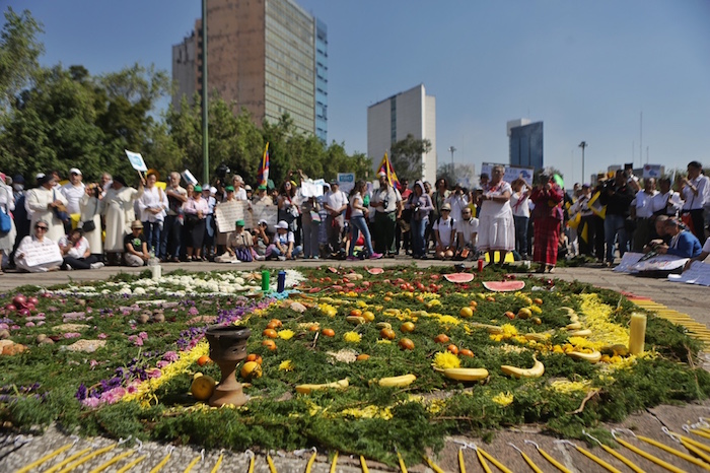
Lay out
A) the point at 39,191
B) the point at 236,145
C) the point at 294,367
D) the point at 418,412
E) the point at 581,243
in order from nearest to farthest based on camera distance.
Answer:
the point at 418,412
the point at 294,367
the point at 39,191
the point at 581,243
the point at 236,145

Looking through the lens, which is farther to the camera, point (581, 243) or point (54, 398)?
point (581, 243)

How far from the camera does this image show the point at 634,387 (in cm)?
296

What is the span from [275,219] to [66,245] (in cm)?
481

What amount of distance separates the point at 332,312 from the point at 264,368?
180 cm

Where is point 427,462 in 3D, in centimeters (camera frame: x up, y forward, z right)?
(-100, 226, 32)

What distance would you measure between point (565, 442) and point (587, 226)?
39.0 feet

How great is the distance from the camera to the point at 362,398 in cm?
284

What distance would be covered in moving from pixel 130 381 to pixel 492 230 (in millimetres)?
8000

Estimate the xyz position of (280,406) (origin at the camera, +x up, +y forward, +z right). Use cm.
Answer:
(-89, 266, -39)

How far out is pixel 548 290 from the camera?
22.9 ft

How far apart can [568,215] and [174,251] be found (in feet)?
36.4

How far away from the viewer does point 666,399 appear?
2900 millimetres

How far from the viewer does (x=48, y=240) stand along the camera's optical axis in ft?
34.4

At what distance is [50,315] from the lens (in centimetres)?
530

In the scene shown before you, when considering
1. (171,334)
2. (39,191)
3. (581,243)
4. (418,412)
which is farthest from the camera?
(581,243)

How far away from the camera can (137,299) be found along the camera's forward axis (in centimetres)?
632

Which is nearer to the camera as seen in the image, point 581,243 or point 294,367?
point 294,367

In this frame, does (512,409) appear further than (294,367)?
No

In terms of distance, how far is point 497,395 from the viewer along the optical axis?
2883 mm

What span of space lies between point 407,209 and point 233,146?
2565 cm

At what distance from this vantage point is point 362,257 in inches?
512

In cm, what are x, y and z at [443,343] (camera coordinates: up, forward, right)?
(-85, 404, 71)
